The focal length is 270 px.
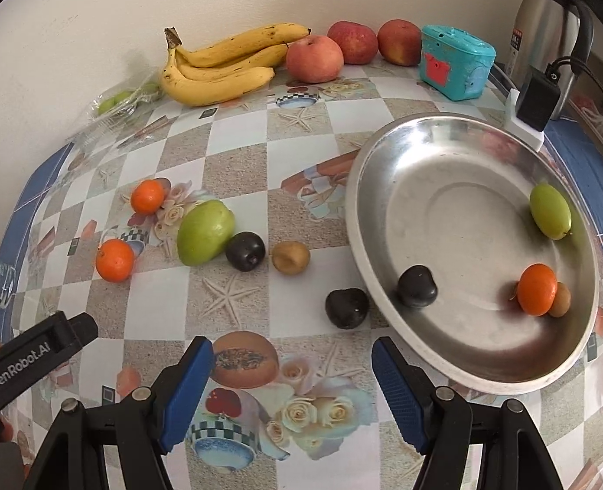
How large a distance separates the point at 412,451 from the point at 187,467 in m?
0.16

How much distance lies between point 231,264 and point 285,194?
0.252 feet

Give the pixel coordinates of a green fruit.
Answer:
(550, 210)

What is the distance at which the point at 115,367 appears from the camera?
17.0 cm

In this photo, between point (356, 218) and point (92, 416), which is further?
point (356, 218)

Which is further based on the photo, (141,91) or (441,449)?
(141,91)

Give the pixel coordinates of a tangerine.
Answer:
(537,295)

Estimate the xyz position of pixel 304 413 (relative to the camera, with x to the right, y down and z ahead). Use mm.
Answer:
(3, 104, 142)

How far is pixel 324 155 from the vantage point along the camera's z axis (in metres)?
0.23

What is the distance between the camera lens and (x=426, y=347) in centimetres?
12.2

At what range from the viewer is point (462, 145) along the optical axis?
21.3 centimetres

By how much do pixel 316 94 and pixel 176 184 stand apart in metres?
0.19

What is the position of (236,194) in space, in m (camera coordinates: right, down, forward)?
(-0.057, -0.046, 0.231)

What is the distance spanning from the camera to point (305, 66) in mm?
273

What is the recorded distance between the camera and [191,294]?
0.630ft

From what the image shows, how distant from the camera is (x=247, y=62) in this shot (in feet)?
0.99

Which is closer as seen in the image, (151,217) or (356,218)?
(356,218)

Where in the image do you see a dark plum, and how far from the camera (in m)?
(416,286), 0.150 m

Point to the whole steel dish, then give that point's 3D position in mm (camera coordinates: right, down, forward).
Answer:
(457, 242), at (120, -4, 181)

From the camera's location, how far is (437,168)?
0.697 feet

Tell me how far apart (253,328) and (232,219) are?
0.08 m
